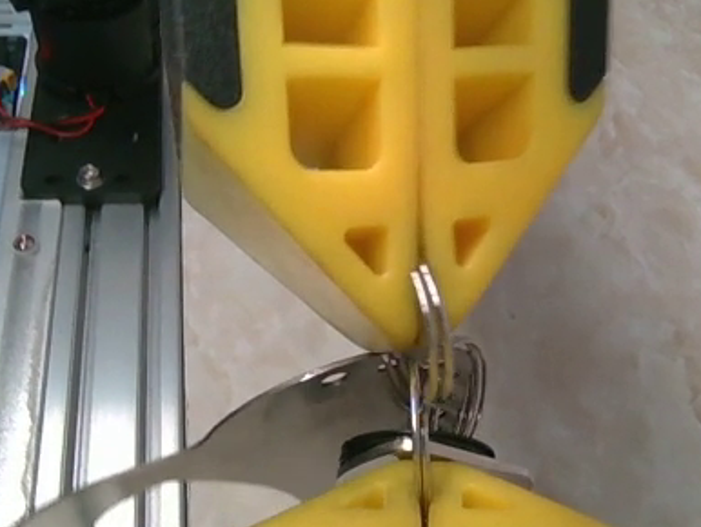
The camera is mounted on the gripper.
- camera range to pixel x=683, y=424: 0.369 meters
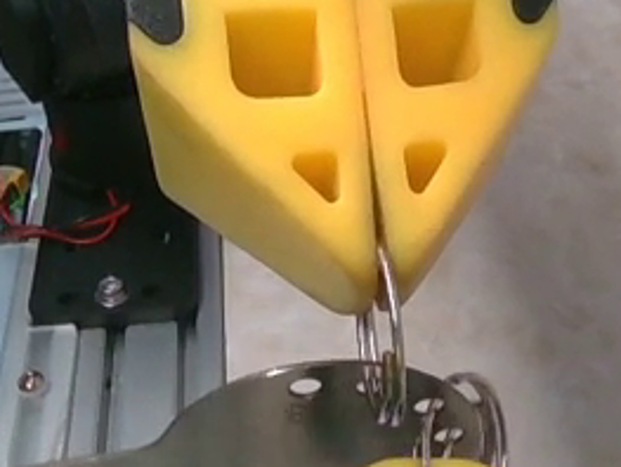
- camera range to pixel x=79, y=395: 0.392 meters
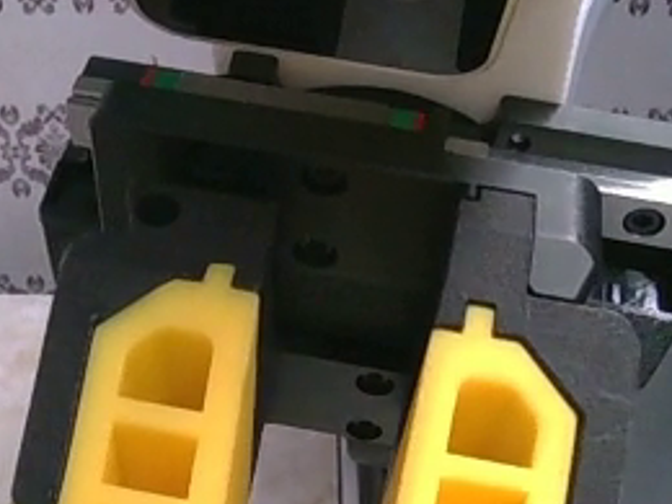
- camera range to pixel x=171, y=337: 0.130 meters
